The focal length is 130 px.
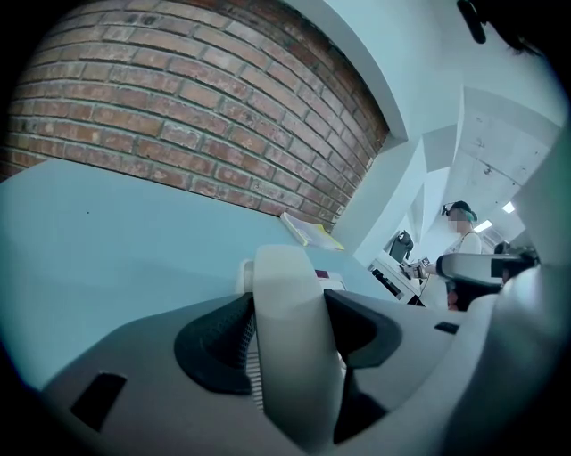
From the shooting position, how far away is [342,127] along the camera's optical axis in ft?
1.466

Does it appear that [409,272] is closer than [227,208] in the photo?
No

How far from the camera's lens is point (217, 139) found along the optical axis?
30.6 cm

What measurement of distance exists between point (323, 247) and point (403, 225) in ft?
6.308

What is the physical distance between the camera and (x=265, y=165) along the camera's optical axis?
0.410 metres

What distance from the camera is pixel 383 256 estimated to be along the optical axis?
39.87 inches

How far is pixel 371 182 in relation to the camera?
0.624 m

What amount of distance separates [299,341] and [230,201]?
0.432 metres

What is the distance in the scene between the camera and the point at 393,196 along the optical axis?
540 millimetres

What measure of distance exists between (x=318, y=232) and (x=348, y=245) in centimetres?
21.0

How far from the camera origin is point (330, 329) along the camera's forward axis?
0.075 m

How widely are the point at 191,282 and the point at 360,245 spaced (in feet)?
2.250

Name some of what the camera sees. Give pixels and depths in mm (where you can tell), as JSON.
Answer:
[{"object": "white handset", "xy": [290, 348], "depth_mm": 65}, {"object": "person", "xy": [459, 226]}]

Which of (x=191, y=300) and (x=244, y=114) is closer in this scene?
(x=191, y=300)

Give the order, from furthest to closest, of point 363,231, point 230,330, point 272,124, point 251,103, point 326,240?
1. point 363,231
2. point 326,240
3. point 272,124
4. point 251,103
5. point 230,330

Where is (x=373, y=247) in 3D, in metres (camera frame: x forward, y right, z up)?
(0.723, 0.514, -0.122)

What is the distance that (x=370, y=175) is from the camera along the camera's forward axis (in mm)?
630

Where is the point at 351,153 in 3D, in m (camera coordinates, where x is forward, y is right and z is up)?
(0.538, 0.295, 0.336)
